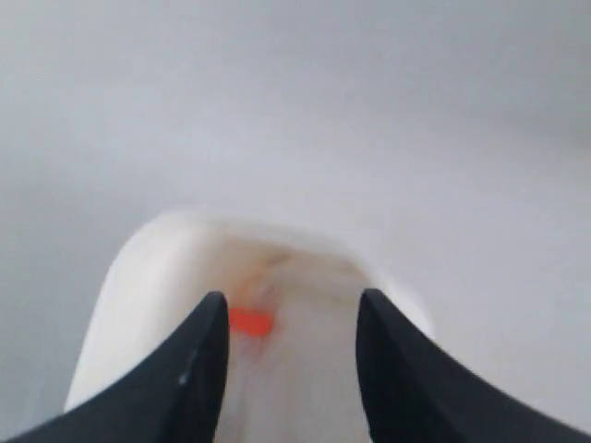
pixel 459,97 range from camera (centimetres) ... 34.0
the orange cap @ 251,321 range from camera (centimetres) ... 35.3
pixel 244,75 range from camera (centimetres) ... 43.7
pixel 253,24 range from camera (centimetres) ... 44.5
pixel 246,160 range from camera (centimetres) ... 41.5
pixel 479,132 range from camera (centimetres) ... 32.8
